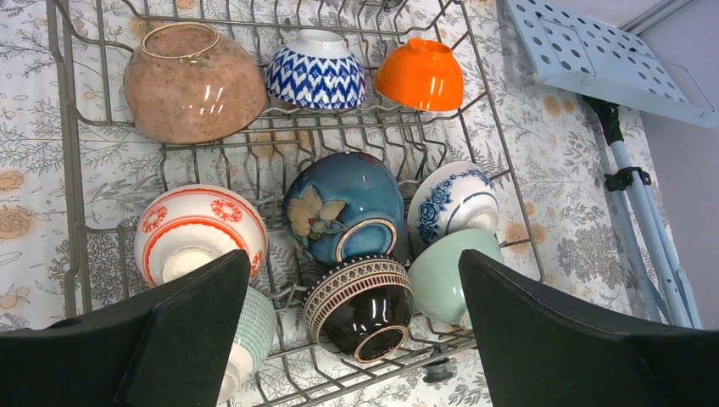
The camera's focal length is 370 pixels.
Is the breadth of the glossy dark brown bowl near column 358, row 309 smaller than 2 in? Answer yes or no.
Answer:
no
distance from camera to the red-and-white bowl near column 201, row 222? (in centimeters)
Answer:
28.8 cm
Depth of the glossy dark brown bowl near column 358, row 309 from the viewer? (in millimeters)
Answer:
307 mm
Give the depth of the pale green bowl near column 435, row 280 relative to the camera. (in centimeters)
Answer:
36.0 cm
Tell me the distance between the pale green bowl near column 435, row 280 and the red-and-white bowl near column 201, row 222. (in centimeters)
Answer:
22.1 cm
